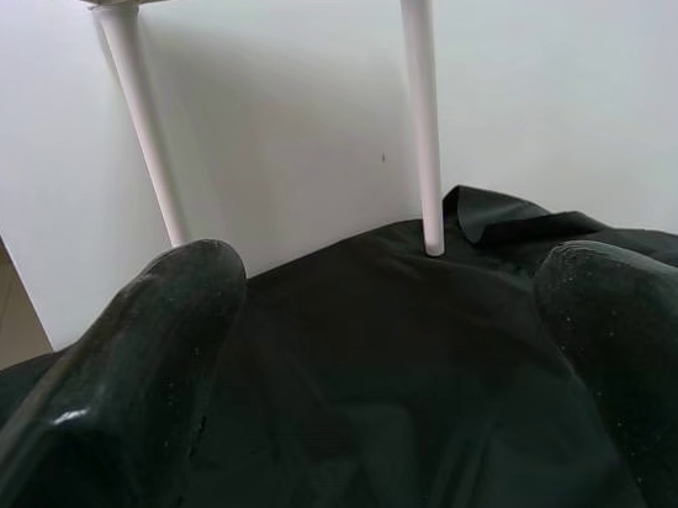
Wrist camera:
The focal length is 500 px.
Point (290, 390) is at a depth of 0.449 m.
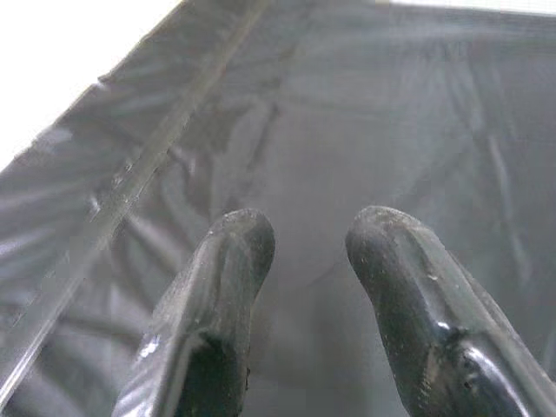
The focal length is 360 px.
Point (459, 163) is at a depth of 0.234 m.
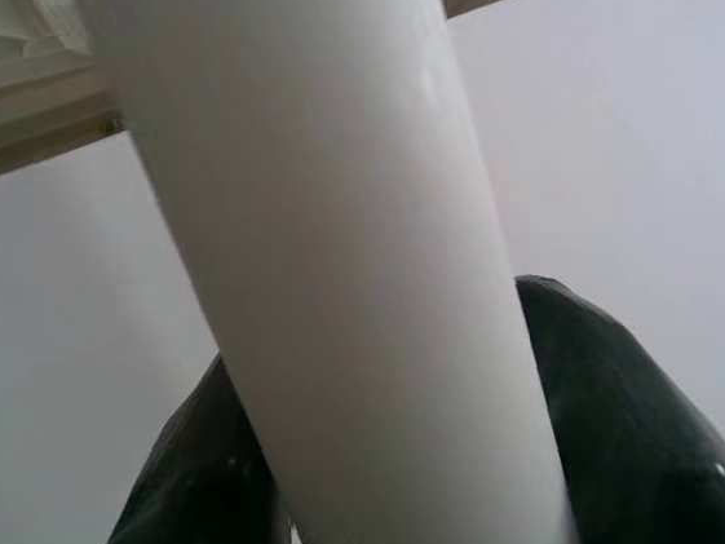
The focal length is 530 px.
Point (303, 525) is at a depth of 0.065 m.
